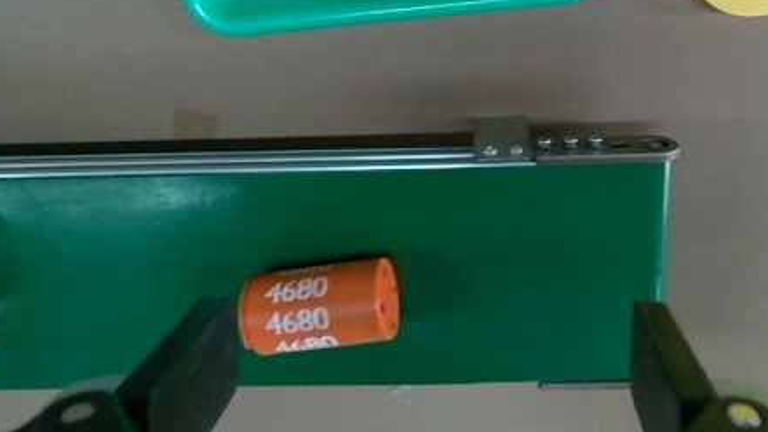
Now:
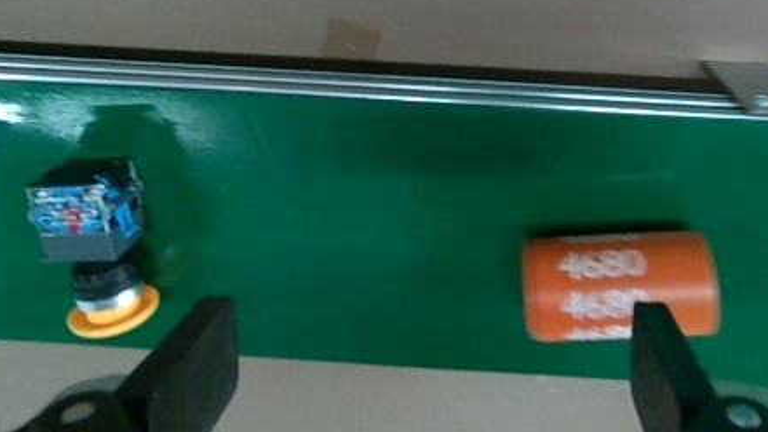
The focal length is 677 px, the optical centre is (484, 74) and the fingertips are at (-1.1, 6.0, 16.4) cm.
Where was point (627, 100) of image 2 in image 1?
[370, 158]
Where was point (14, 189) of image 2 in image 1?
out of view
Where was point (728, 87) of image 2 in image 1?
[474, 140]
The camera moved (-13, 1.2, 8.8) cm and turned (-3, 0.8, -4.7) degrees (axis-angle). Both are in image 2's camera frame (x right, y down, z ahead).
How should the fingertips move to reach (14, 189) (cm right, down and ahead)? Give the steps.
In image 1: out of view, so can't triangulate
Estimated depth: about 32.0 cm
Right of the camera: about -22.5 cm
Down from the camera: about 5.5 cm
Offset = (right, down, depth) - fingertips = (-22.5, 5.5, 32.0) - (-1.1, 6.0, 16.4) = (-21.4, -0.5, 15.6) cm
If I closed now, would that point be between the fingertips? no
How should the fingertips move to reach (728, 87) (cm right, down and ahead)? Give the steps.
In image 1: (474, 140)
Lens distortion: small
Without the rotation = (474, 140) rotated by (3, -0.8, 4.7) degrees = (461, 103)
Parallax in x = 461 - 728 = -267 px
Pixels from centre = 461 - 484 = -23 px
Depth = (focal length * move right - pixels from centre * move ahead) / parallax = (677 * (-13) - (-23) * 8.8) / (-267) = (-8801 - (-202.4)) / (-267) = -8598.6 / (-267) = 32.2 cm
Right of the camera = (x - centre x) * depth / focal length = (728 - 484) * 32.2 / 677 = 11.6 cm
Down from the camera = (y - centre y) * depth / focal length = (87 - 74) * 32.2 / 677 = 0.6 cm
Offset = (right, down, depth) - fingertips = (11.6, 0.6, 32.2) - (-1.1, 6.0, 16.4) = (12.7, -5.4, 15.8) cm
If I closed now, would that point be between the fingertips? no
